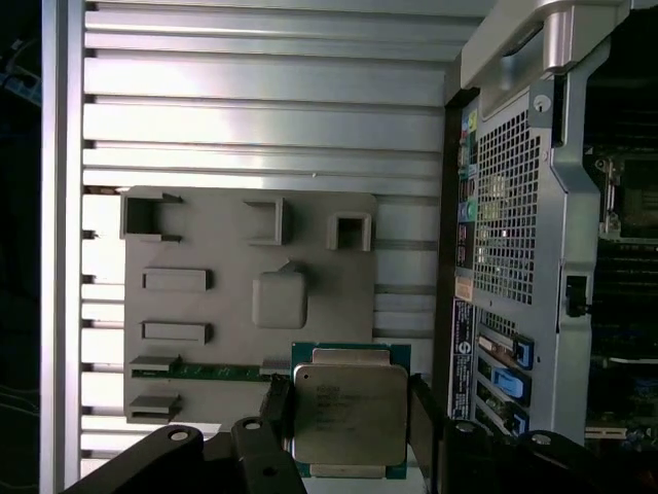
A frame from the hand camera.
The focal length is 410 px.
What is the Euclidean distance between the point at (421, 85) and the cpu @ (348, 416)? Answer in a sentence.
The vector from the point at (421, 85) to the cpu @ (348, 416) has a length of 301 millimetres.
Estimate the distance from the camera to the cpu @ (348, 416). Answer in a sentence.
The distance between the lens and the cpu @ (348, 416) is 150 millimetres.
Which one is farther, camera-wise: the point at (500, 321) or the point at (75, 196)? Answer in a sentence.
Between the point at (500, 321) and the point at (75, 196), the object deeper in the scene is the point at (75, 196).
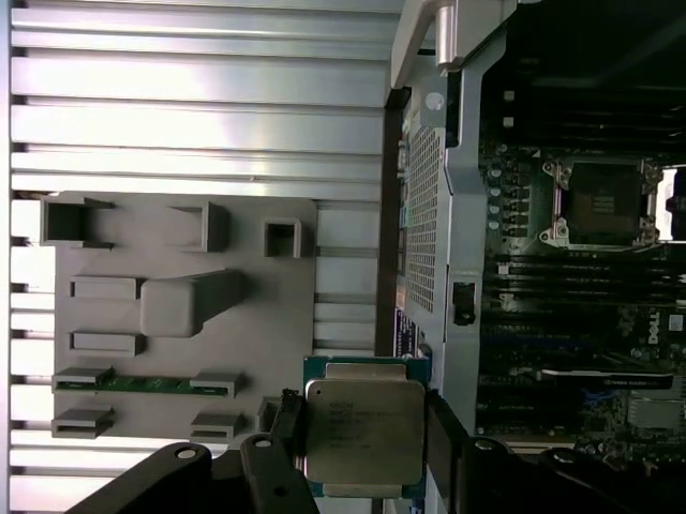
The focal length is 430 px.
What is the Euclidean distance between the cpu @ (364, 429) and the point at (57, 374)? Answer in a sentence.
The vector from the cpu @ (364, 429) to the point at (57, 374) has a length of 301 millimetres.
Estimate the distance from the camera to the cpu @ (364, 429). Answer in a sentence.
The distance between the lens and the cpu @ (364, 429) is 151 millimetres.
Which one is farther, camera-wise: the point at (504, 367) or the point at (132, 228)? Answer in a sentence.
Between the point at (504, 367) and the point at (132, 228), the object deeper in the scene is the point at (132, 228).
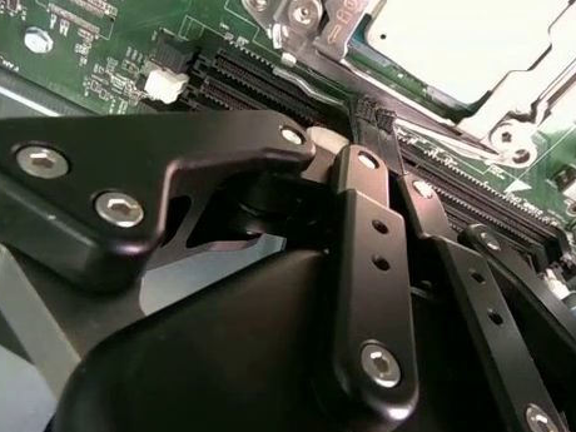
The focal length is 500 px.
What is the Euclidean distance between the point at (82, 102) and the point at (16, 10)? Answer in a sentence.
The vector from the point at (82, 102) to the point at (16, 10) has a length of 31 millimetres.
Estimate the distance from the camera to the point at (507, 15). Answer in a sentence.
The distance between the lens and the point at (507, 15) is 122 millimetres.
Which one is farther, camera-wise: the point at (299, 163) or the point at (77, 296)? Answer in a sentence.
Between the point at (299, 163) and the point at (77, 296), the object deeper in the scene is the point at (299, 163).
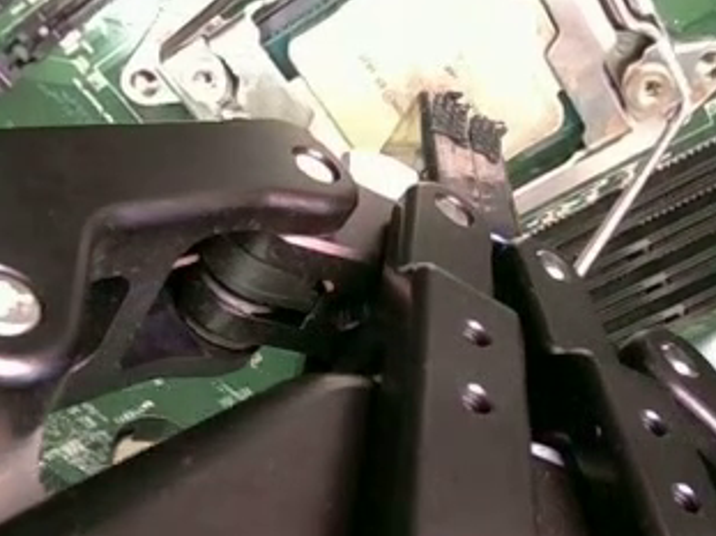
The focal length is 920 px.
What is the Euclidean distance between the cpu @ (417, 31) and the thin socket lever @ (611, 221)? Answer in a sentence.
The vector from the cpu @ (417, 31) to the thin socket lever @ (611, 221) has a length of 51 millimetres.
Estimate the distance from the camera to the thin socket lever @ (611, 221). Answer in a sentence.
The distance between the lens and the thin socket lever @ (611, 221) is 173 millimetres.
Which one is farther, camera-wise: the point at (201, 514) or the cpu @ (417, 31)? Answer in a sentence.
Between the point at (201, 514) and the cpu @ (417, 31), the object deeper in the scene is the cpu @ (417, 31).
